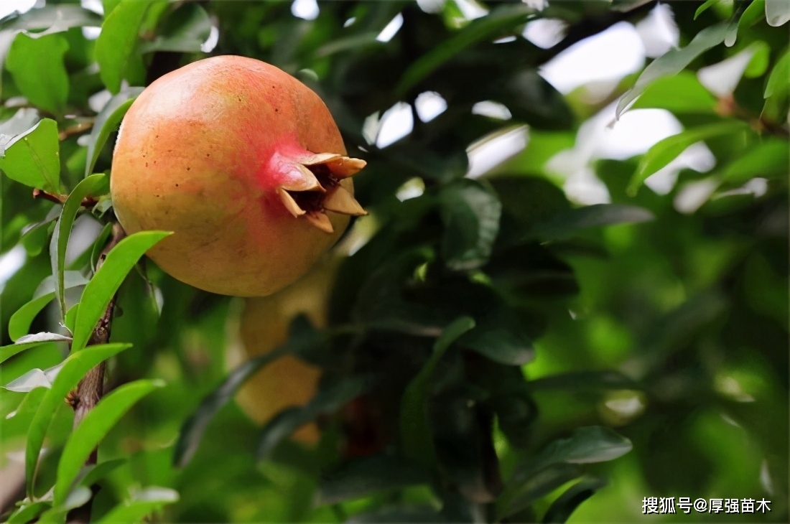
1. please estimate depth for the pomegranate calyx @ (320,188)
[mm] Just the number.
372
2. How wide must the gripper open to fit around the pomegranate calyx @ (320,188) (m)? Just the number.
0.03
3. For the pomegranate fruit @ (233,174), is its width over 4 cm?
Yes
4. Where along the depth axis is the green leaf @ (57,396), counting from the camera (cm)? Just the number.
35
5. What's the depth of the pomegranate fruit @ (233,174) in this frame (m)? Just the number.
0.37
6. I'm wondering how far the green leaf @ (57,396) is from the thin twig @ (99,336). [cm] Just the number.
4
